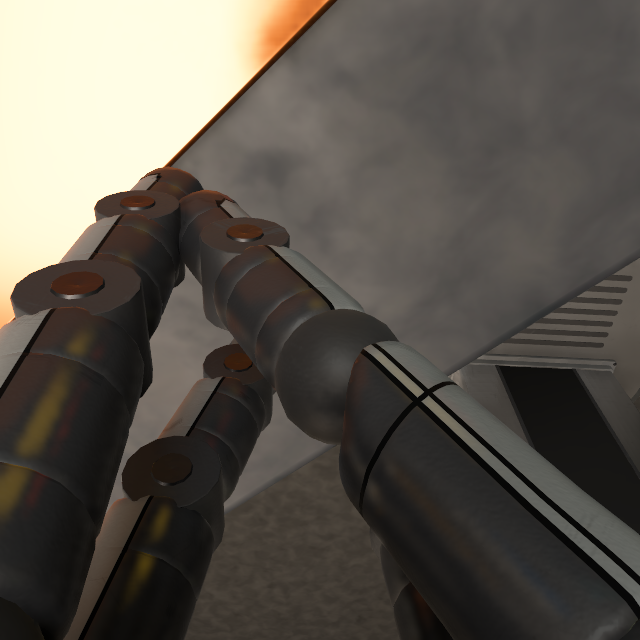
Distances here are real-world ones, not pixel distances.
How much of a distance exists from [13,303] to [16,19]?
0.617ft

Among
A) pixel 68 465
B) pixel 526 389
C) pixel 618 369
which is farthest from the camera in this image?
pixel 618 369

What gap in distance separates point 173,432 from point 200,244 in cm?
3.7

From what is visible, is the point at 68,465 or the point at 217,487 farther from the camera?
the point at 217,487

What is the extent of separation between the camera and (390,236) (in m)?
0.268

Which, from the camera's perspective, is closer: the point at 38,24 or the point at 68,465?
the point at 68,465

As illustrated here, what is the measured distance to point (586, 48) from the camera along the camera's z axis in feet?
0.733

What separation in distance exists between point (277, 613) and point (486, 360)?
138.1 centimetres

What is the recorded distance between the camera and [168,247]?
10.3 cm

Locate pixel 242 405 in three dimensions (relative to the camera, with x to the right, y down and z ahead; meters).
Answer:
(-0.016, 0.018, 0.118)

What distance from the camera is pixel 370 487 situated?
2.39 inches

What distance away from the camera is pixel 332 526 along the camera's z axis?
1.636m

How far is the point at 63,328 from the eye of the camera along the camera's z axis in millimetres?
69

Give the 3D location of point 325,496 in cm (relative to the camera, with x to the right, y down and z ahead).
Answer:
(1.5, 49.4, 156.2)

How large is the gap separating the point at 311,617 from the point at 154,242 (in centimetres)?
208.7

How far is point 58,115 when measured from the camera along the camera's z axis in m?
0.229

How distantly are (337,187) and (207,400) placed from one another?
0.530ft

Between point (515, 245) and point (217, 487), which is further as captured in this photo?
point (515, 245)

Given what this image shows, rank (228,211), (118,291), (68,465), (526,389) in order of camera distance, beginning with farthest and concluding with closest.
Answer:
(526,389), (228,211), (118,291), (68,465)

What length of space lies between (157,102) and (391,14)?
99 mm

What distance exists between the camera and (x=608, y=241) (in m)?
0.271

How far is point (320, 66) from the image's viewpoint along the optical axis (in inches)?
8.91

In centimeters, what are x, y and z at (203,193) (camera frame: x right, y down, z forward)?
(-2.4, -2.6, 11.7)
